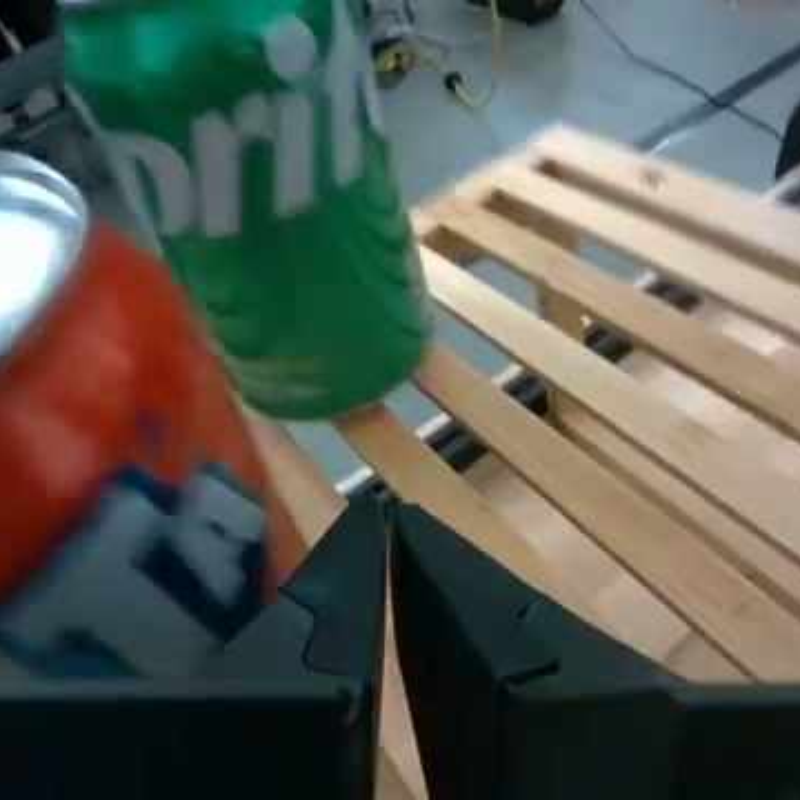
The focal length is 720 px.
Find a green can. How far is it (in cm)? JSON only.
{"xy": [258, 201], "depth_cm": 15.2}
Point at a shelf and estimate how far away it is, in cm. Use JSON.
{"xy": [714, 334], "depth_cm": 19.3}
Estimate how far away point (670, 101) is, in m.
2.08
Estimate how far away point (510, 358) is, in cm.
21.3
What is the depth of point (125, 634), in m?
0.09
